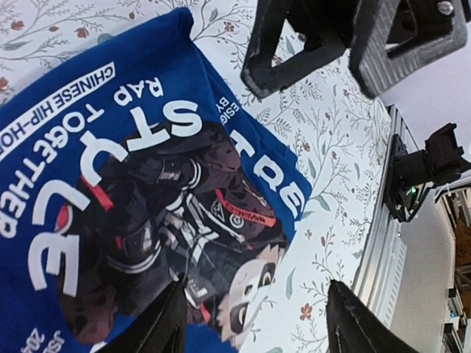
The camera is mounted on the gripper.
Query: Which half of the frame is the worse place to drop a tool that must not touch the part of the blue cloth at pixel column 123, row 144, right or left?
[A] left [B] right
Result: A
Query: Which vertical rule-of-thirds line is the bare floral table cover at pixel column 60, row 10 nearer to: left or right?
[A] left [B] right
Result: A
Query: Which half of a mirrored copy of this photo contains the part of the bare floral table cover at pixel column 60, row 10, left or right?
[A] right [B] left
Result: A
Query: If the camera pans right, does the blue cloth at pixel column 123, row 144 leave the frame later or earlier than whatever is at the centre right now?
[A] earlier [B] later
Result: A
